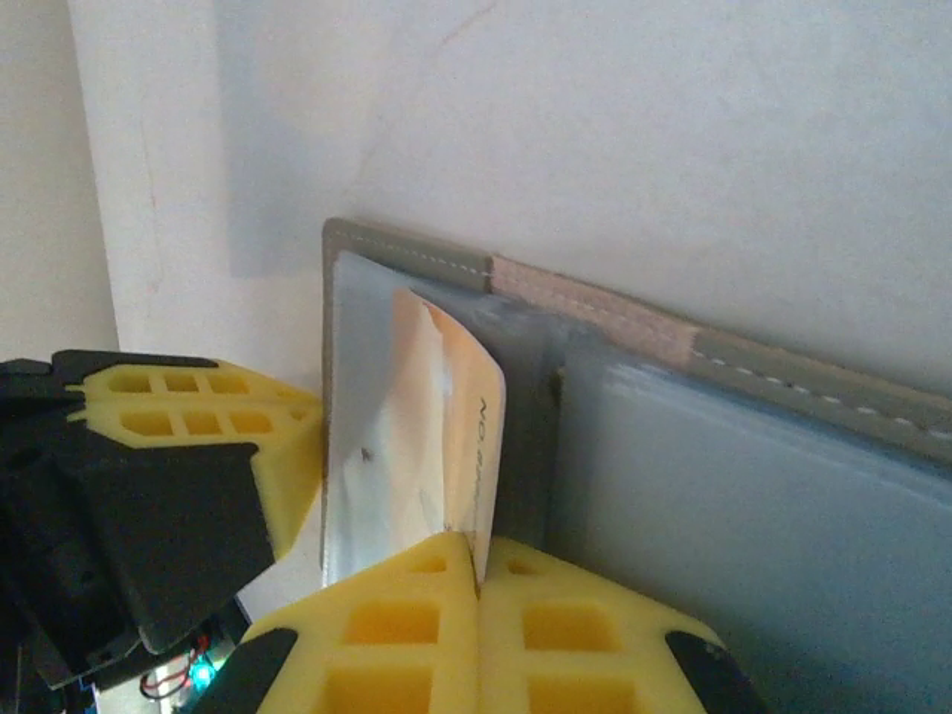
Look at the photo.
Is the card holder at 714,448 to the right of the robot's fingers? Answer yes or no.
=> yes
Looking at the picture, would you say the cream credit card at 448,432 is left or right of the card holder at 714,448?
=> left
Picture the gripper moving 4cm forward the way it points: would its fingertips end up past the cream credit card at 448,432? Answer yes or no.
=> yes
